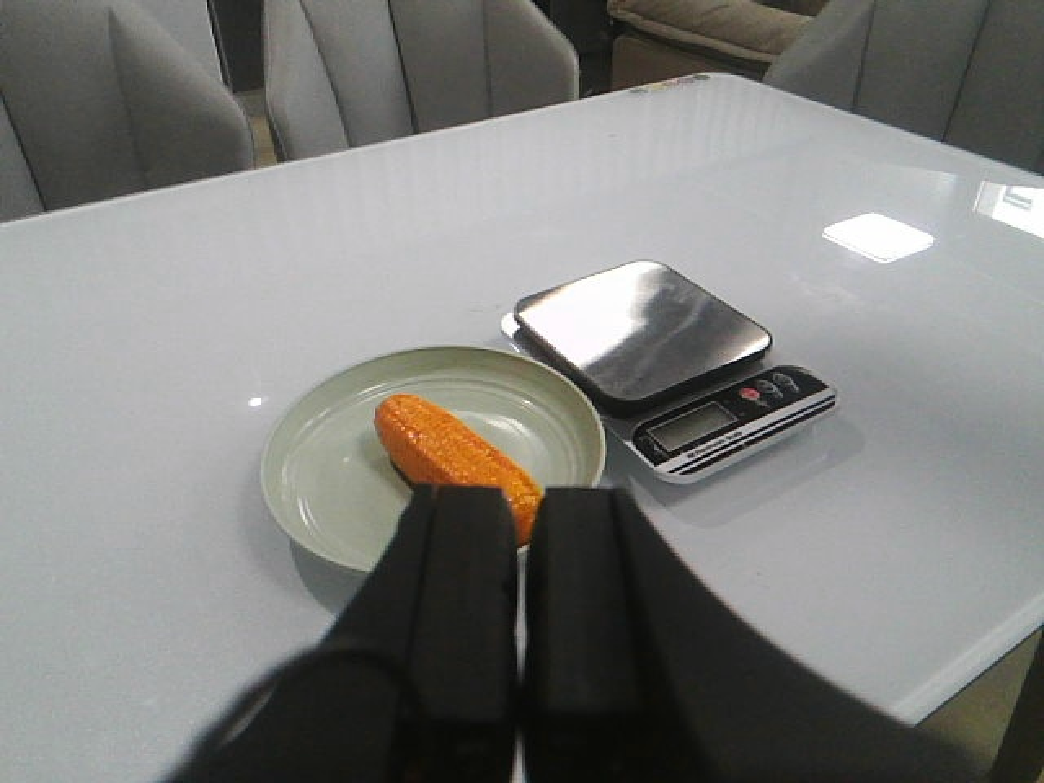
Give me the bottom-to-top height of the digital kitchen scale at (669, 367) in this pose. 4.0cm
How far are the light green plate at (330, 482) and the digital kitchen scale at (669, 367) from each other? 22.1cm
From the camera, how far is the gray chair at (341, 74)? 117.3cm
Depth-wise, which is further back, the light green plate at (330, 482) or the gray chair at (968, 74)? the gray chair
